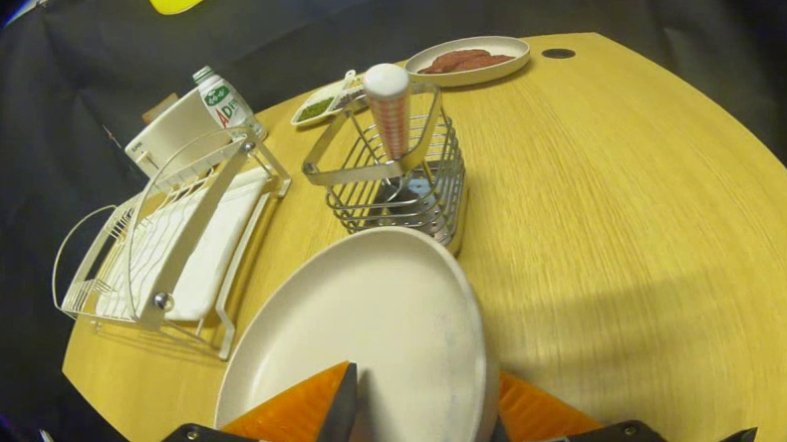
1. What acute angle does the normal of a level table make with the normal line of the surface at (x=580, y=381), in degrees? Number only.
0
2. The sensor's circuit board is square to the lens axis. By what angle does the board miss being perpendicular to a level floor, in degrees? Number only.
43
